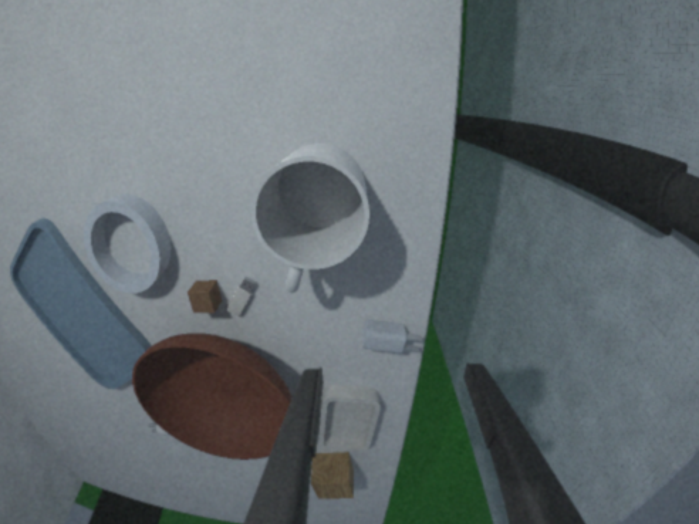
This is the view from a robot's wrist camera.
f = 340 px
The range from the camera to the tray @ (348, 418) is 15.6 inches.
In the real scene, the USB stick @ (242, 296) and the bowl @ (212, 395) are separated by 6.5 inches, point to point.
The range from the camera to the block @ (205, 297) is 11.6 inches.
